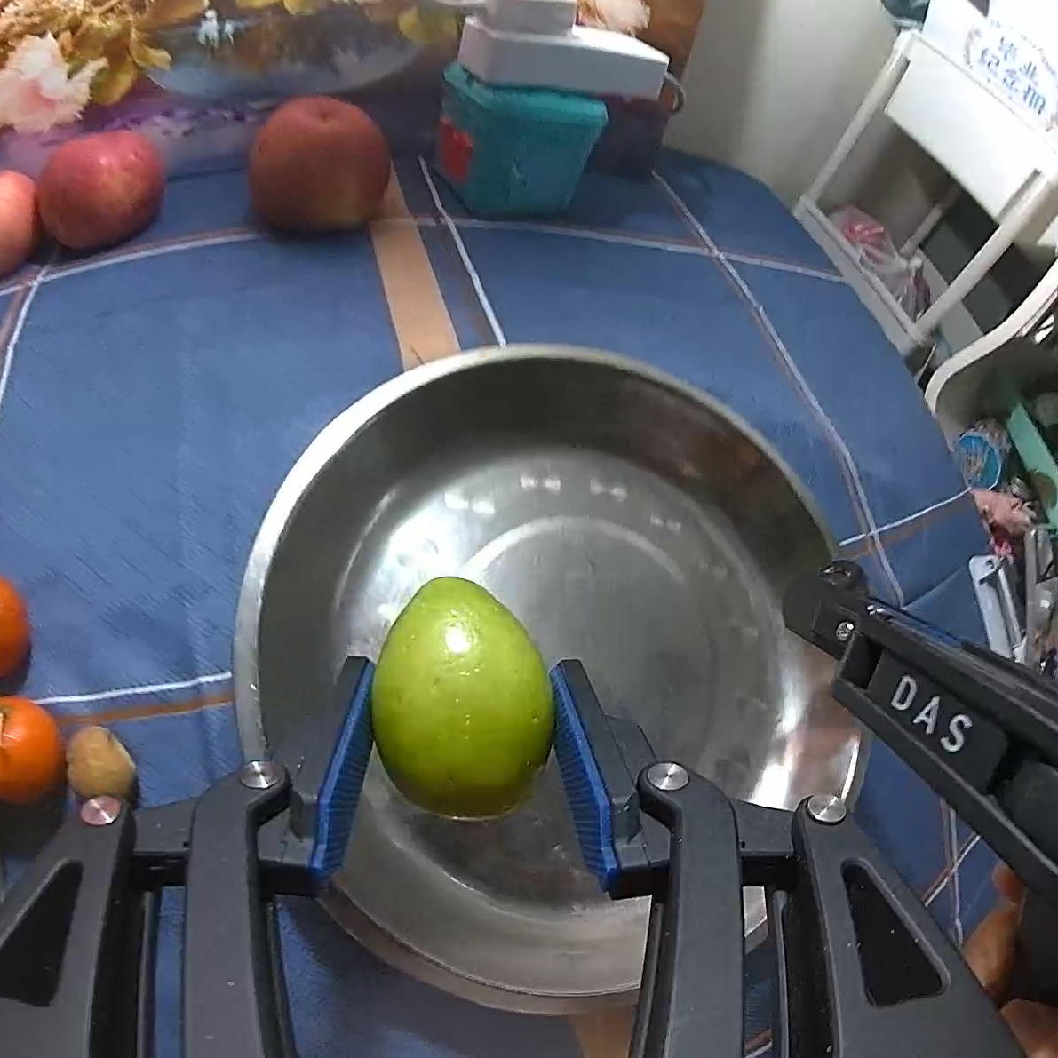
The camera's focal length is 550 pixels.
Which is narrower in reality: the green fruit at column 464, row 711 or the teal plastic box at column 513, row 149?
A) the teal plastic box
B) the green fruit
B)
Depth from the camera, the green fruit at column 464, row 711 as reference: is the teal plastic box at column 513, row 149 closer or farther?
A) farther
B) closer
A)
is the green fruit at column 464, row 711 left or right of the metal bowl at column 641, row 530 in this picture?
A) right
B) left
B)
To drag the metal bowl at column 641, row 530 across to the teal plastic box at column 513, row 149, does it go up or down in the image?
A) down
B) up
B)
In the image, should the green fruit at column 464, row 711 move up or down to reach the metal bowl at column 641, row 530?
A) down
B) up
B)
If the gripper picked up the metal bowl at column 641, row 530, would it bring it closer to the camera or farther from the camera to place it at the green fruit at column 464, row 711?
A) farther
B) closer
B)
